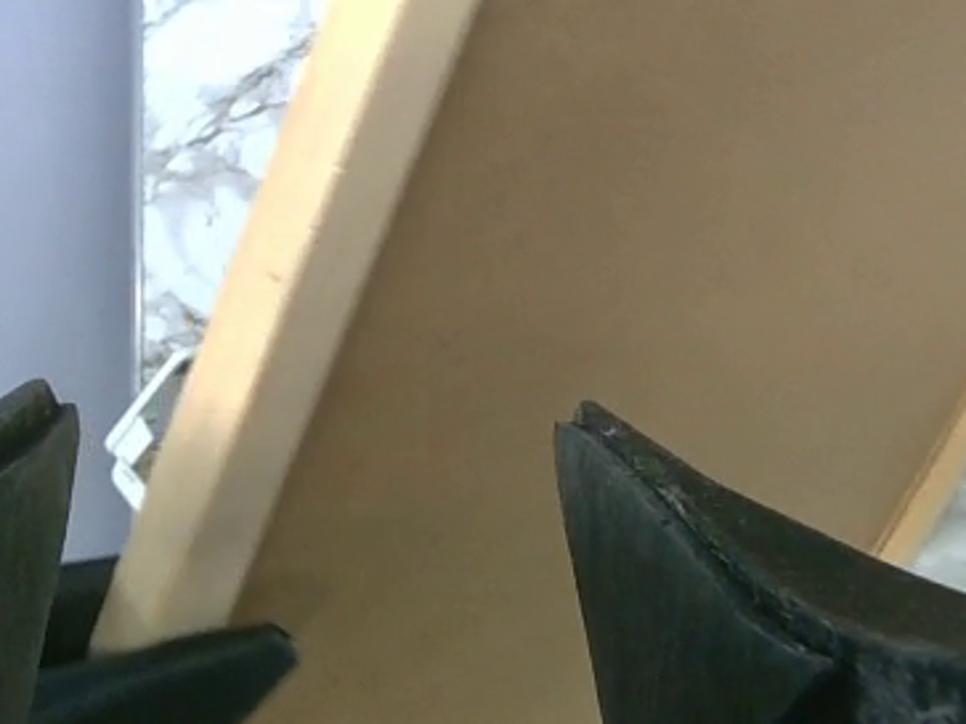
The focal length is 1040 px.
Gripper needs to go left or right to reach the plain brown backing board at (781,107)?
right
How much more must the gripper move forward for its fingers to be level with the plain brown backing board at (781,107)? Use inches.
4 inches
